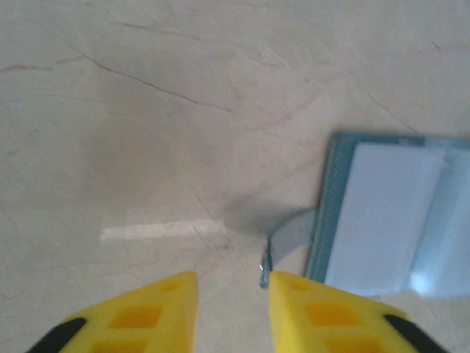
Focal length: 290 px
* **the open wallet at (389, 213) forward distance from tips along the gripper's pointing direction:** 66mm
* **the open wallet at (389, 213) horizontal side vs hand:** right
